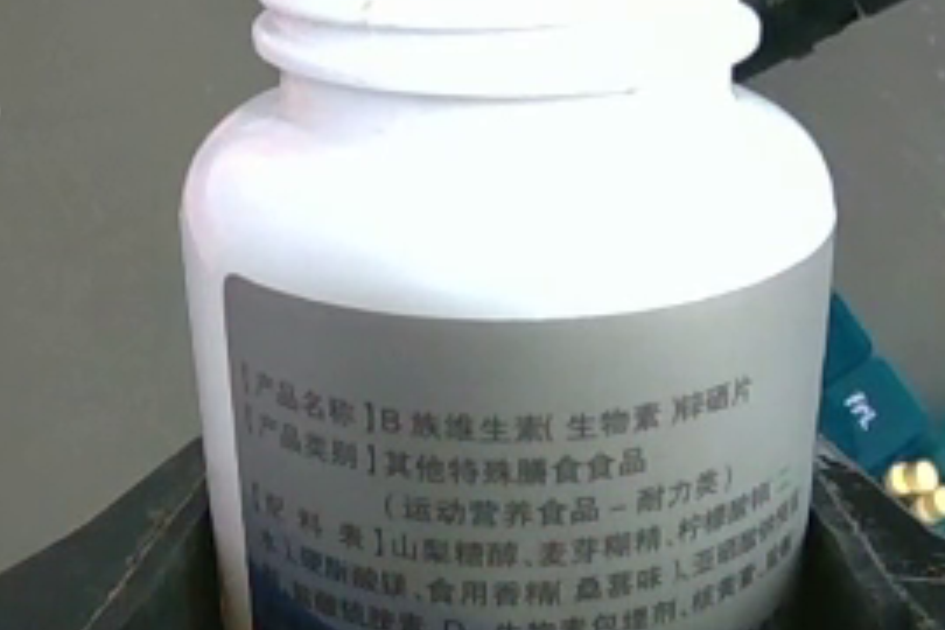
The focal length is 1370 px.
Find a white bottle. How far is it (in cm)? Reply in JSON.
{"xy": [505, 257], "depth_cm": 8.6}
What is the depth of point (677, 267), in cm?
8.9
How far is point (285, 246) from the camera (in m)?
0.089
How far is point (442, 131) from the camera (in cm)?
8.8
